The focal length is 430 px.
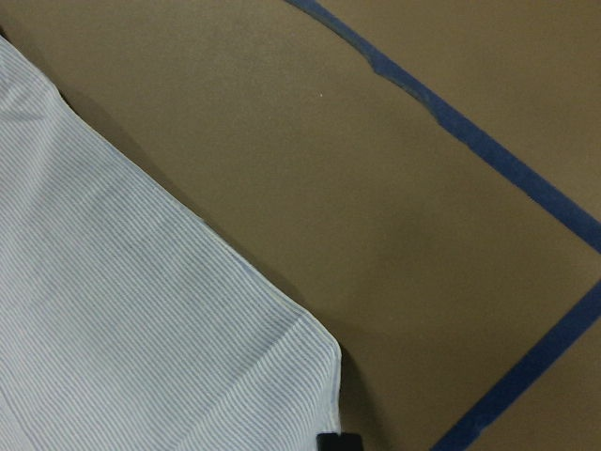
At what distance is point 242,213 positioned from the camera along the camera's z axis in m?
0.22

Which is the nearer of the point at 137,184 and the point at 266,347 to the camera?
the point at 266,347

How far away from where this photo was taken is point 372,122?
21.0 cm

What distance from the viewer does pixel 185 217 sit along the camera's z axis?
23.1 centimetres

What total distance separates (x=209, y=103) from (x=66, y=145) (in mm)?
92

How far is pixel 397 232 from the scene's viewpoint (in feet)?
0.67

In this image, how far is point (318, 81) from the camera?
218 mm

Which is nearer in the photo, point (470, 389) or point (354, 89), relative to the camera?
point (470, 389)

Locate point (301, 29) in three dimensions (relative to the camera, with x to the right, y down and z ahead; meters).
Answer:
(0.000, -0.100, 0.223)

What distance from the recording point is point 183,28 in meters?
0.24

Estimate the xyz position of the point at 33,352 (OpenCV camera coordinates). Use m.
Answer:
(-0.153, 0.073, 0.247)

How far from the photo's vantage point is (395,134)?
20.6 cm

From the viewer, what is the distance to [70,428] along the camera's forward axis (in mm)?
237

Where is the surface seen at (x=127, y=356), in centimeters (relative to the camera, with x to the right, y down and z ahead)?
(-9.3, 7.1, 23.3)

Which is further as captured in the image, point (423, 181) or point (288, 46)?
point (288, 46)

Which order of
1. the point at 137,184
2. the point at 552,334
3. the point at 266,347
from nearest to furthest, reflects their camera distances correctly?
the point at 552,334 < the point at 266,347 < the point at 137,184

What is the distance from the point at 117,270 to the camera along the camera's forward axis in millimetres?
238

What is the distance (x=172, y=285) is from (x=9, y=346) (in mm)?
111

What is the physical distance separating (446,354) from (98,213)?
0.20 meters

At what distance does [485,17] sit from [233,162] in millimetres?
139

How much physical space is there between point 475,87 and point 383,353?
0.424 ft

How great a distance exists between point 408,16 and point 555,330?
15.7 cm

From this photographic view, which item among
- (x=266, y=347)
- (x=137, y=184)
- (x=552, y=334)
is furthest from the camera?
(x=137, y=184)
